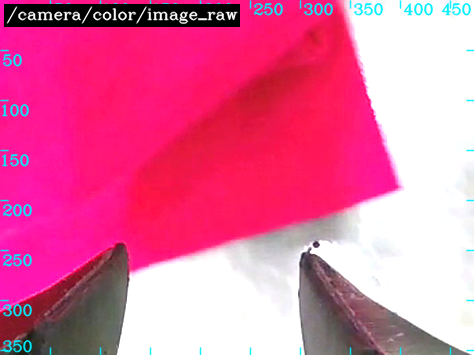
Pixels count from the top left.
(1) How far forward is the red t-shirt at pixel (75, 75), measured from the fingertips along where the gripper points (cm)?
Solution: About 3.2 centimetres
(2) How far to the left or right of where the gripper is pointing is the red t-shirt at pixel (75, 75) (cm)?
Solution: 3.6 centimetres to the left
